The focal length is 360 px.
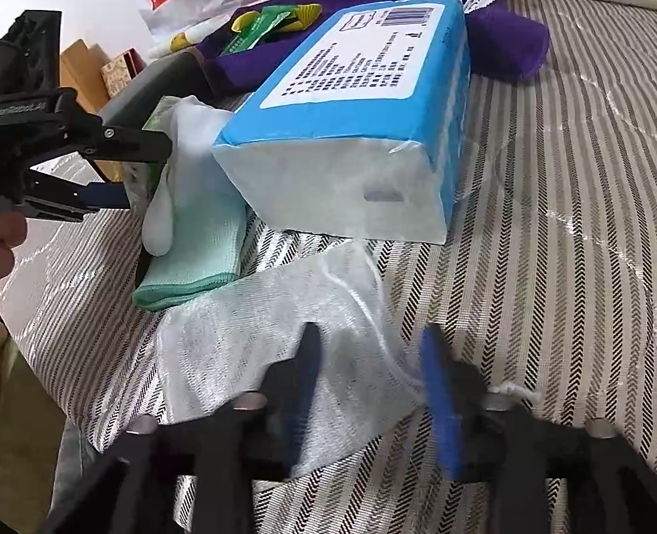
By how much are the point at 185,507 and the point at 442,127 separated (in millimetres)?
180

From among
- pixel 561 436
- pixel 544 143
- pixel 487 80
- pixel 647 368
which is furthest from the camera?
pixel 487 80

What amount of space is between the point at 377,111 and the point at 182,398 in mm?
141

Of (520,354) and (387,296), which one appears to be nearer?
(520,354)

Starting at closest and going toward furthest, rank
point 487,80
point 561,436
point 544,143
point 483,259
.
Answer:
point 561,436 < point 483,259 < point 544,143 < point 487,80

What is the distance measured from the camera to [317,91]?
12.9 cm

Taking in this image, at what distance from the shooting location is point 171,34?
0.514 metres

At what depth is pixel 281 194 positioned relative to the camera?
14.8 centimetres

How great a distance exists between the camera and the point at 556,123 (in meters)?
0.161

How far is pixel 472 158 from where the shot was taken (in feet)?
0.546

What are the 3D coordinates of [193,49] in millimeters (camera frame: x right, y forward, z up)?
(-130, 270, 193)

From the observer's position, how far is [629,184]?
0.125m

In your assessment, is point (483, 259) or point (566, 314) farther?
point (483, 259)

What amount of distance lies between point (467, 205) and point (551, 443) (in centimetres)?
11.3

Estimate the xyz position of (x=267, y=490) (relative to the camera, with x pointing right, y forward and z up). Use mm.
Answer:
(-25, 114, -82)

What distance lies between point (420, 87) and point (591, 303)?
10.2cm

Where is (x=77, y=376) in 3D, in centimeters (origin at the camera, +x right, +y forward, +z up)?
(-15.8, 17.8, -7.0)

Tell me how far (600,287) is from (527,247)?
35mm

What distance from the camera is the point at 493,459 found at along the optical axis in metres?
0.063

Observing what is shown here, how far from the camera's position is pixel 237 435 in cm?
7.0

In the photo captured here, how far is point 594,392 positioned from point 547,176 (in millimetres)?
102

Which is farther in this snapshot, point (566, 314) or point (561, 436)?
point (566, 314)

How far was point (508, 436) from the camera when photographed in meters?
0.063
